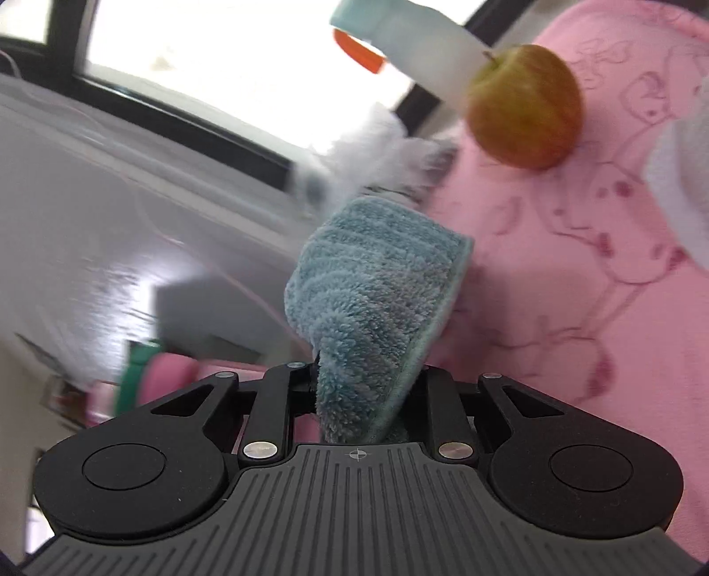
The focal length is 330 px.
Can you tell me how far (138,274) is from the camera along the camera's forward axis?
57.4 centimetres

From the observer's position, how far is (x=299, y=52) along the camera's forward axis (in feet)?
1.25

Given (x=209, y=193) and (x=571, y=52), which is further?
(x=209, y=193)

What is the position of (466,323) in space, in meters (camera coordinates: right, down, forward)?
(0.062, 0.024, 0.191)

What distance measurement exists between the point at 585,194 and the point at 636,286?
62 mm

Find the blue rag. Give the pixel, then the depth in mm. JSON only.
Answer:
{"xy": [376, 301], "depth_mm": 98}

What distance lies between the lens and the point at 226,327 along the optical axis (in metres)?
0.68

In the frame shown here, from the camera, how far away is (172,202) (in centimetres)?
42.7

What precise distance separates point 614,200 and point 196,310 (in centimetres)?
72.0

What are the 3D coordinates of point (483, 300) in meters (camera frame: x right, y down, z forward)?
(0.071, 0.010, 0.184)

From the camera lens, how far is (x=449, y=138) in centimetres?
30.9

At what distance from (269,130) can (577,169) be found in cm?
46.6

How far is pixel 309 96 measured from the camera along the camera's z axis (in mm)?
433

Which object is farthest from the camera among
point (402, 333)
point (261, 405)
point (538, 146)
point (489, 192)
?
point (489, 192)

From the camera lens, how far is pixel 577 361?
11.1 centimetres

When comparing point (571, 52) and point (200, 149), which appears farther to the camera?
point (200, 149)

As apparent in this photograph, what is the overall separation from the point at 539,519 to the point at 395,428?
2.18 inches

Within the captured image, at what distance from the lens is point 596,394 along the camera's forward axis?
96mm
